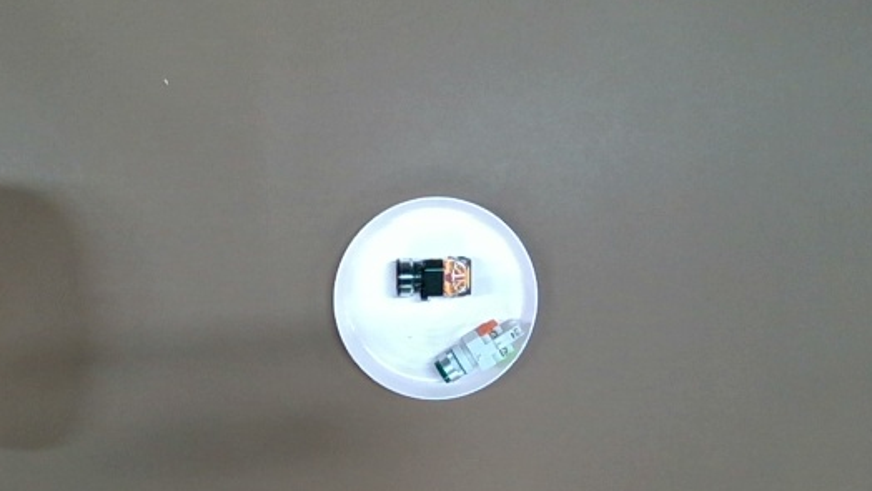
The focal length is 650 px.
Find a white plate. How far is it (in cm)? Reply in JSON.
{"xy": [393, 335], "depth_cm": 60.5}
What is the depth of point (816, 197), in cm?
57.4
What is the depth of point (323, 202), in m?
0.591
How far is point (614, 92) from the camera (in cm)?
56.6
